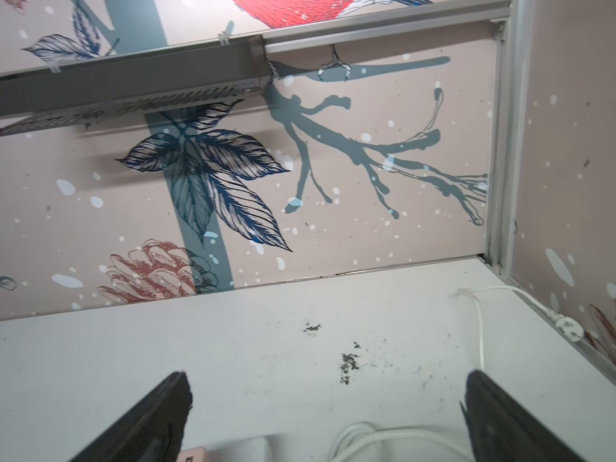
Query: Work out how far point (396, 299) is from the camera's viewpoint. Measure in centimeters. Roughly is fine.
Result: 47
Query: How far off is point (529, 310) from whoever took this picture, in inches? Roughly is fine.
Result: 15
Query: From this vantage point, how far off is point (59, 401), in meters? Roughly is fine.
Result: 0.41
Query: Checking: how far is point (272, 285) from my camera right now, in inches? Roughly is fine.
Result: 23
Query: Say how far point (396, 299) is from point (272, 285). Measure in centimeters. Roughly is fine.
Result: 25
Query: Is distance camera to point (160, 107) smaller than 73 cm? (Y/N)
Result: Y.
